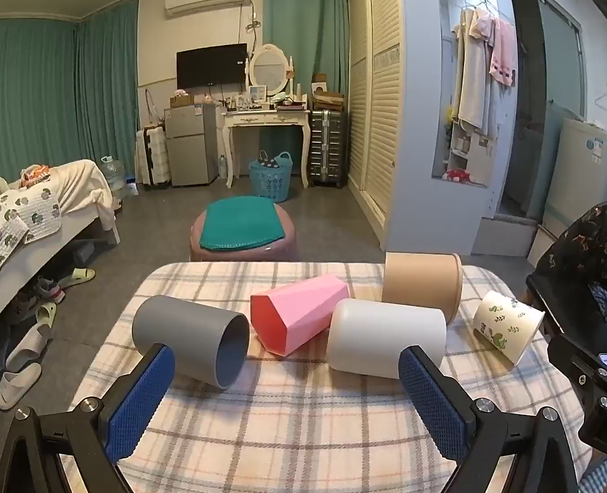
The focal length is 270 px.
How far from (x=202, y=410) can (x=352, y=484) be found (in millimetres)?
143

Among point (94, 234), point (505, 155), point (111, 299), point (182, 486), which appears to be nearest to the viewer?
point (182, 486)

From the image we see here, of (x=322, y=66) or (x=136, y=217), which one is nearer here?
(x=136, y=217)

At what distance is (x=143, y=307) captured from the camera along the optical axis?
22.0 cm

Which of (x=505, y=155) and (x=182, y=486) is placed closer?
(x=182, y=486)

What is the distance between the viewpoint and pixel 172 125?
2.163 metres

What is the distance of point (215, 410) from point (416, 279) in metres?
0.235

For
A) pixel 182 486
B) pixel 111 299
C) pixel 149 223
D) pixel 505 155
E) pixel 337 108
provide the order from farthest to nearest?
pixel 337 108 > pixel 149 223 > pixel 505 155 > pixel 111 299 > pixel 182 486

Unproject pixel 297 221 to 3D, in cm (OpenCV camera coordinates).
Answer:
(-3.7, -16.3, 178.7)

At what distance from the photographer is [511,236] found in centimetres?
143.1

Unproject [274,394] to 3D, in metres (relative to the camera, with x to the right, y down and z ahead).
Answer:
(-0.025, 0.133, 0.220)

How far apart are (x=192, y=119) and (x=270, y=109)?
712 millimetres

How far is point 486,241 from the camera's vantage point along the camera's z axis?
4.763ft

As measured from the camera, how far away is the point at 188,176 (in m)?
2.438

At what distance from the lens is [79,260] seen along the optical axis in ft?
4.064

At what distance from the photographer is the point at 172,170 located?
2388 mm

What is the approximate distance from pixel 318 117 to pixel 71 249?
2113 millimetres

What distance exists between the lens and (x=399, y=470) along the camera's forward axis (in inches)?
5.98

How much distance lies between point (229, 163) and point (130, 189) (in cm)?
115.4

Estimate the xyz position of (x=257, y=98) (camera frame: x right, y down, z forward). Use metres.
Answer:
(-0.407, -1.410, 2.298)

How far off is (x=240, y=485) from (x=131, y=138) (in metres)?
3.428

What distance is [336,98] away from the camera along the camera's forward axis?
2097mm

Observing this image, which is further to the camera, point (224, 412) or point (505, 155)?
point (505, 155)
